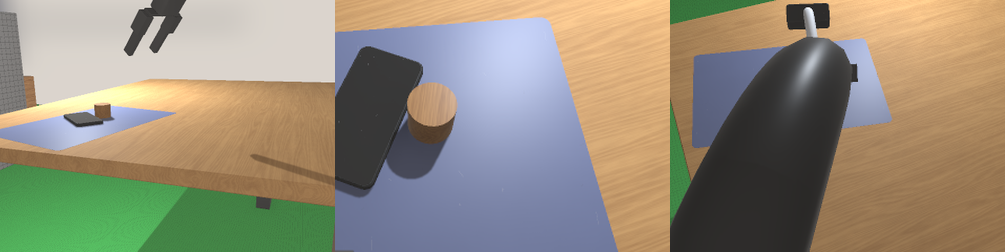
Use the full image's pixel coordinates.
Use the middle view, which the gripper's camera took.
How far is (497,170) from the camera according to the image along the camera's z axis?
326 mm

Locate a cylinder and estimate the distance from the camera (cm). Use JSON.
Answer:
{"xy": [431, 112], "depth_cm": 29.7}

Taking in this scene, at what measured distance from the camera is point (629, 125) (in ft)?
1.254

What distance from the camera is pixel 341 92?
315 millimetres

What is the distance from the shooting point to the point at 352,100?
314mm

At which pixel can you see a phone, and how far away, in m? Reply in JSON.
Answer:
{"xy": [363, 118], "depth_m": 0.309}

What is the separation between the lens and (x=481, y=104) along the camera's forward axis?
35.4cm
